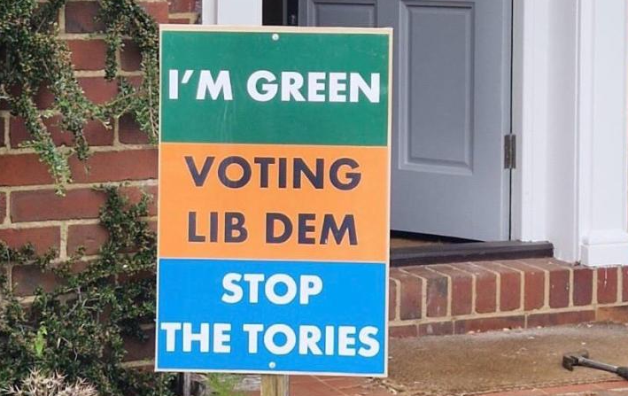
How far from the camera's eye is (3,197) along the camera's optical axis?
12.3ft

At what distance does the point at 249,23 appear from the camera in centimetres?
461

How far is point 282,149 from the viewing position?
302cm

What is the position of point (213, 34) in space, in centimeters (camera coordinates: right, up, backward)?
(-21, 34, -301)

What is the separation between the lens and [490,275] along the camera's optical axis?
16.9 ft

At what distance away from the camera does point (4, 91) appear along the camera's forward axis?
11.9ft

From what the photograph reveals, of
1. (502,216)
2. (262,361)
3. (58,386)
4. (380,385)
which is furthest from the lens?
(502,216)

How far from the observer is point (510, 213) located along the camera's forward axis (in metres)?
5.51

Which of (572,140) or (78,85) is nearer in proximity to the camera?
(78,85)

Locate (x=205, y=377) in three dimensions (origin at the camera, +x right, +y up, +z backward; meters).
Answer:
(-0.29, -0.49, -3.95)

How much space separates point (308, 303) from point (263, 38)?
1.81 ft

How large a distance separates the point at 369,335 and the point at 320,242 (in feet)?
0.71

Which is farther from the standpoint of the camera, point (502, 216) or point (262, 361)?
point (502, 216)

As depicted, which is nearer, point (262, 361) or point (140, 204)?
point (262, 361)

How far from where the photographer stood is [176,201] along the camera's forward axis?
302 cm

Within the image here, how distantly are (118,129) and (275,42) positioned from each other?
95 cm

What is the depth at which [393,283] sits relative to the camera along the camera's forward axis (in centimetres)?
502

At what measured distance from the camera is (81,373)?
12.4ft

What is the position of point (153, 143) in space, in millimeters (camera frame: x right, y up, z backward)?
(-426, 144, -3882)

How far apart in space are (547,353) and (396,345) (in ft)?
1.66

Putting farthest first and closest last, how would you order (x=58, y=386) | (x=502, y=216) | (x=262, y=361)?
(x=502, y=216), (x=58, y=386), (x=262, y=361)

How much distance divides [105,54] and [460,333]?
1.89m

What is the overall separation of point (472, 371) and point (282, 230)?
70.8 inches
